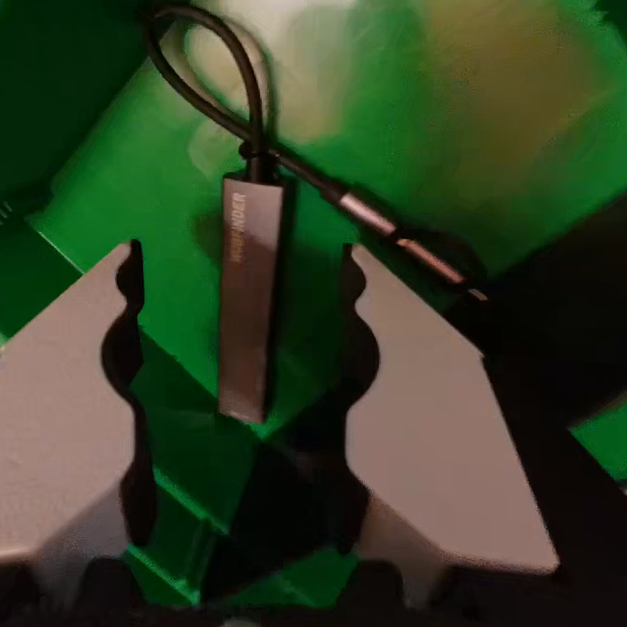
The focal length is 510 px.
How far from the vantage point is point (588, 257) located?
15.3 cm

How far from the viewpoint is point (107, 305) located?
3.98 inches

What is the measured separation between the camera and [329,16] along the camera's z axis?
5.91 inches

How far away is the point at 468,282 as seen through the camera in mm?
167

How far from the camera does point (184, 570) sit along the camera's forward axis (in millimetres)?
168

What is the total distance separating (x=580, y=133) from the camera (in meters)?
0.160

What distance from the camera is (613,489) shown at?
0.077 meters
